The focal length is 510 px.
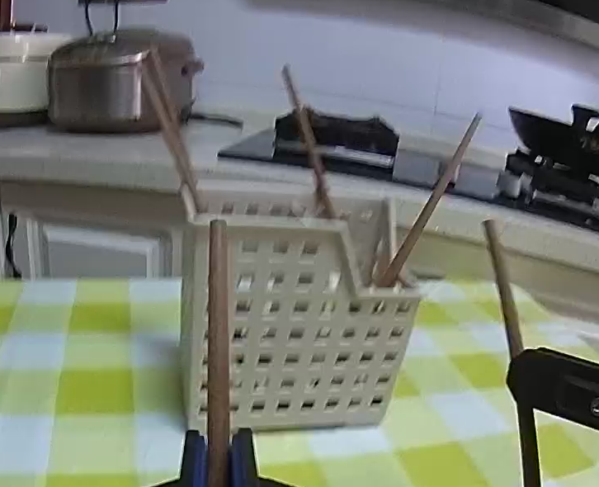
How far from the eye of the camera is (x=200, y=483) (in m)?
0.095

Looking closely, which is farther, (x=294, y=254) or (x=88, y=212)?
(x=88, y=212)

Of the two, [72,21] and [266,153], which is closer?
[266,153]

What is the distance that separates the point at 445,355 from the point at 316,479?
0.221m

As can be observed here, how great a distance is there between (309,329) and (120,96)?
0.747 metres

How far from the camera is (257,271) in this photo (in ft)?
0.907

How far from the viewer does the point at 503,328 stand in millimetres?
542

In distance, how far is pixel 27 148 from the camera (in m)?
0.753

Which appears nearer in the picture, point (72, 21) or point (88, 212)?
point (88, 212)

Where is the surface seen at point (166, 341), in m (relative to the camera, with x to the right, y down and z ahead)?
(-0.113, 0.082, 0.418)

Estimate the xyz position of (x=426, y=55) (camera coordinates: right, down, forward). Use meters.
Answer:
(0.312, -0.454, 1.145)

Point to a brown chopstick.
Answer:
(218, 357)

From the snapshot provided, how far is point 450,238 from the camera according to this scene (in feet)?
2.196

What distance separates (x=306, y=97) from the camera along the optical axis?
47.59 inches

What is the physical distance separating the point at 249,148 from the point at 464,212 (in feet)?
1.193

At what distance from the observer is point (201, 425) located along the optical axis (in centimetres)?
30.2

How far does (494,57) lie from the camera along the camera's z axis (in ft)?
3.681

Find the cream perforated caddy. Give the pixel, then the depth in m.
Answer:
[296, 341], 0.303 m

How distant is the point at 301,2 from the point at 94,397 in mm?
1080
